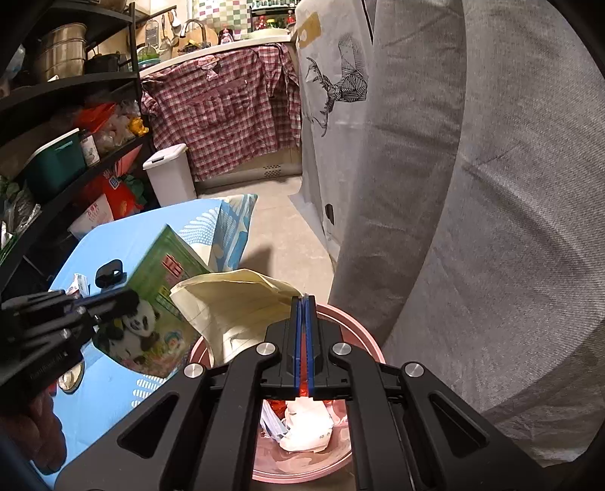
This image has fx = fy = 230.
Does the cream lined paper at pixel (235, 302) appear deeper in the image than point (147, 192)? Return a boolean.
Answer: false
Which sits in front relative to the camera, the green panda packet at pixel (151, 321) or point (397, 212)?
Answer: The green panda packet at pixel (151, 321) is the nearer one.
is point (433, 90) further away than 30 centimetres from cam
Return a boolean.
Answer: false
